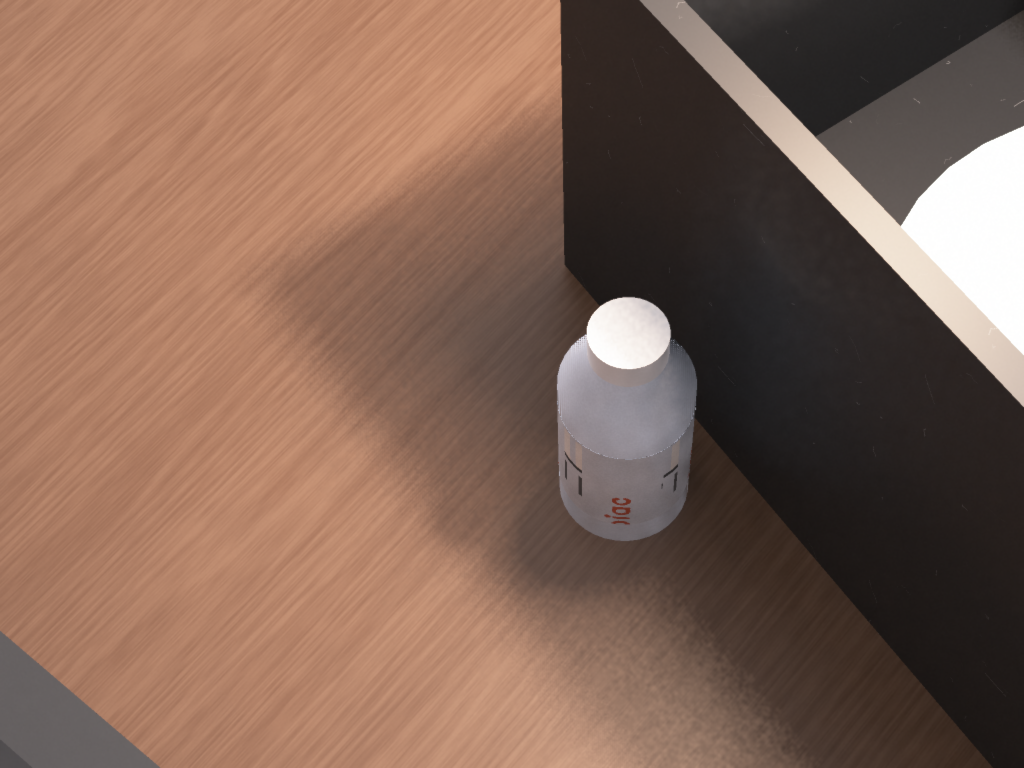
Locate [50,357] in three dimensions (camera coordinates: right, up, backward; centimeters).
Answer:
(-19.5, 1.1, -91.6)

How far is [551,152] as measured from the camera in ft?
3.152

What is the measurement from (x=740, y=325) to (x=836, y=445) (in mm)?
57

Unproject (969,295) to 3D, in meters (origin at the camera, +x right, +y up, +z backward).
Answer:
(0.182, 0.035, -0.861)

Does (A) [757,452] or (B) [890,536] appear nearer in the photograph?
(B) [890,536]

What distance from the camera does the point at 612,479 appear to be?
820mm

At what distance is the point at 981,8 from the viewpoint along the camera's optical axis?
960mm

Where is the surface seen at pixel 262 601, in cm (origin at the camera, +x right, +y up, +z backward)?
(-9.9, -8.6, -85.7)

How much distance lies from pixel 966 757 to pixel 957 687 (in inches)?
1.30

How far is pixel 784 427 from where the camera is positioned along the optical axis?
81.1 centimetres

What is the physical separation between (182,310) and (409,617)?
17.6 centimetres

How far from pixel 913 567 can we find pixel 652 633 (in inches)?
4.61

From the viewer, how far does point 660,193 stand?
794 mm

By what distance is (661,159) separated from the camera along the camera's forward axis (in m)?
0.776

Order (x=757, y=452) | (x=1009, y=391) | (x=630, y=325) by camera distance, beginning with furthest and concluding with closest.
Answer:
(x=757, y=452)
(x=630, y=325)
(x=1009, y=391)

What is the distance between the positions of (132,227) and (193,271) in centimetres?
3.7

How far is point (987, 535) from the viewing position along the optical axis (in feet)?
2.323

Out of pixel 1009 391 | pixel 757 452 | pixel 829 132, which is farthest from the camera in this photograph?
pixel 829 132

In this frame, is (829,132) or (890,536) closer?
(890,536)

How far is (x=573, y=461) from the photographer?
82.6cm

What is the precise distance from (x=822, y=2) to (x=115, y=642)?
0.380 m

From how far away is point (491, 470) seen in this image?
88.3cm

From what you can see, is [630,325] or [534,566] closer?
[630,325]
